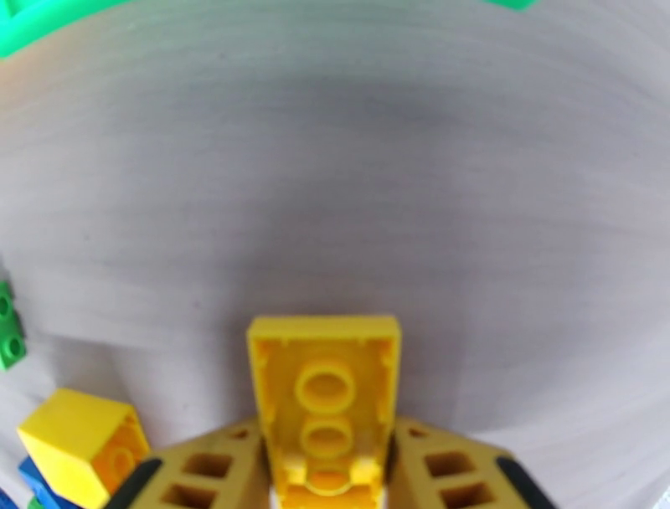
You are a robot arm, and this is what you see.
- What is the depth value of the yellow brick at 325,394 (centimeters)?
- Roughly 7.1 cm.
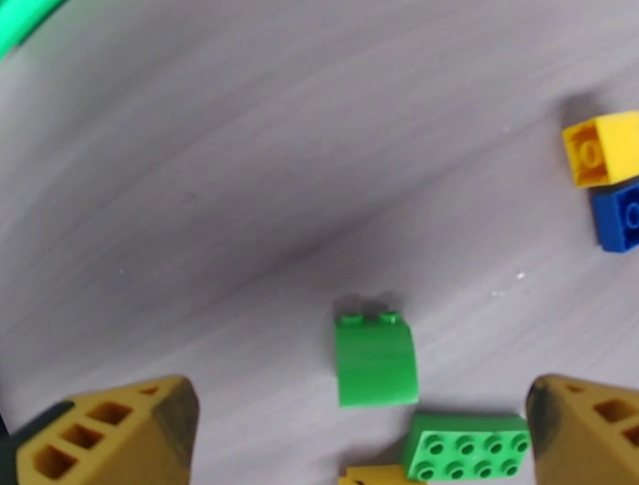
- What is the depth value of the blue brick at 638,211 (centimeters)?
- Roughly 14.4 cm.
